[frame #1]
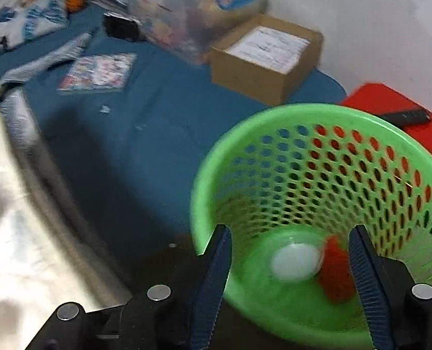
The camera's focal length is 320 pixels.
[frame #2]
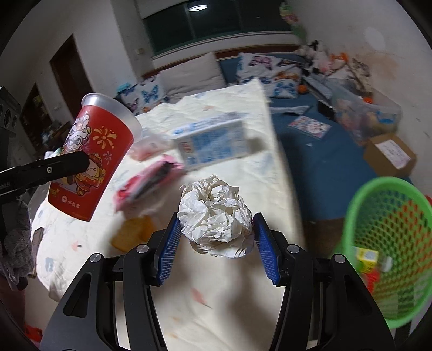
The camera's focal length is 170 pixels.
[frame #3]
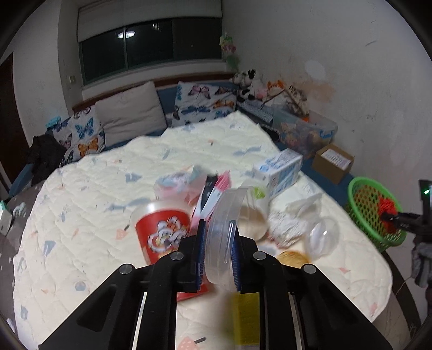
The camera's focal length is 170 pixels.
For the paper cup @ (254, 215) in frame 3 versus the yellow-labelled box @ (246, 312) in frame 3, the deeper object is the paper cup.
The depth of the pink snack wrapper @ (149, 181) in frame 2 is 225 millimeters.
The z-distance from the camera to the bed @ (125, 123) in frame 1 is 724 millimeters.
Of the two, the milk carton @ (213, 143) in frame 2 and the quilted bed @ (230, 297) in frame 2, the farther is the milk carton.
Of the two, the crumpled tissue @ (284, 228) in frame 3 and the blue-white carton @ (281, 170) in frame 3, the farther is the blue-white carton.
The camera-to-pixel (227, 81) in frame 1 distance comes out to 769 millimeters.
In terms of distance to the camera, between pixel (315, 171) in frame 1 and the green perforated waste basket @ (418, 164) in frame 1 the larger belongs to pixel (315, 171) in frame 1.
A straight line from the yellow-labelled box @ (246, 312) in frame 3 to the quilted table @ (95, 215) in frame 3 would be 321 millimeters long.
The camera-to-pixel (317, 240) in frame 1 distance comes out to 489 millimeters.
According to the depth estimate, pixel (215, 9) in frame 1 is 734 millimeters from the camera.
